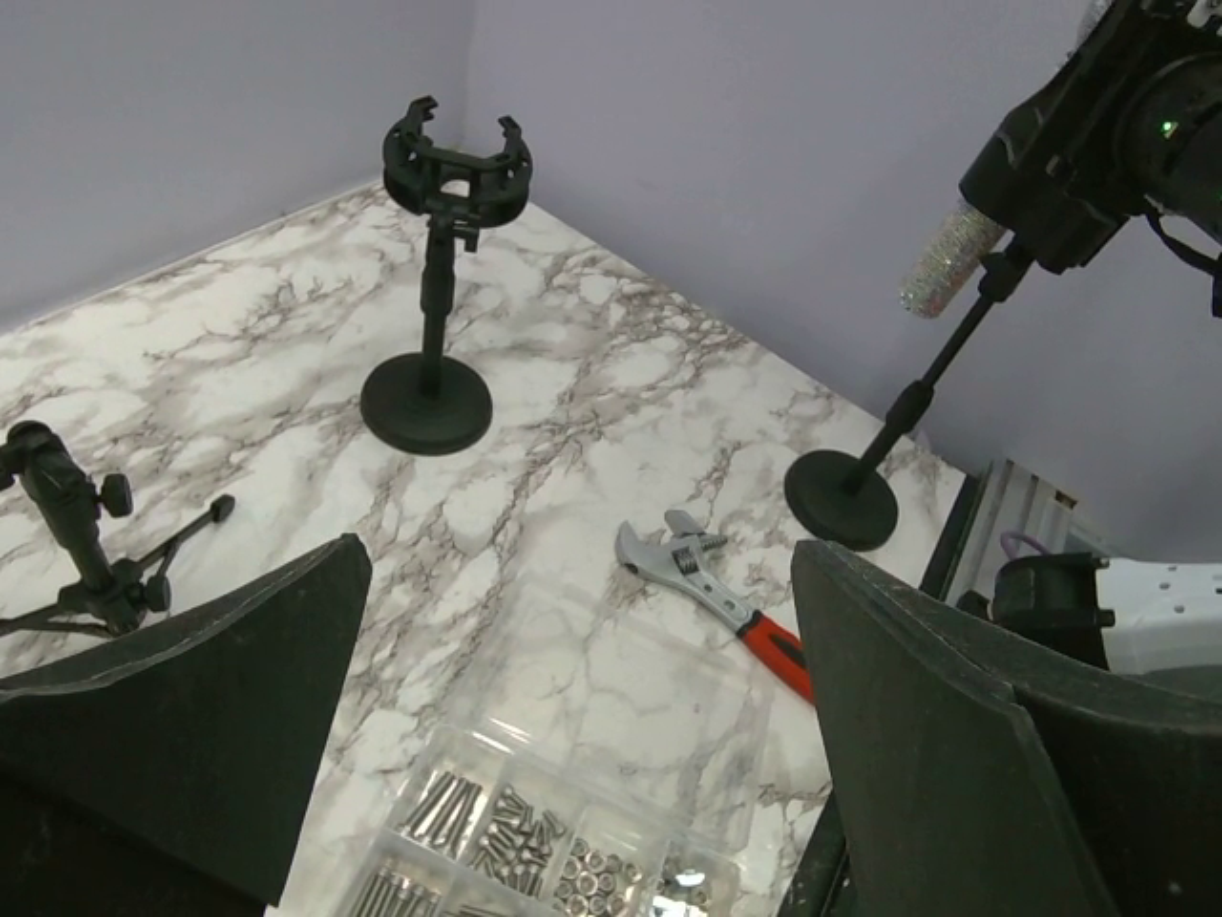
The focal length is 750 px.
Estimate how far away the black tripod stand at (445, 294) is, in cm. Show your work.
Physical size ≈ 23.0 cm
Edge pixels: (431, 453), (458, 154)
Apparent size = sqrt((458 - 431)^2 + (453 - 154)^2) = 300 px
Depth = focal length * physical size / apparent size = 750 * 23.0 / 300 = 57.5 cm
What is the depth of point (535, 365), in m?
0.71
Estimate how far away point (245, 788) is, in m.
0.10
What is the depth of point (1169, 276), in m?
0.63
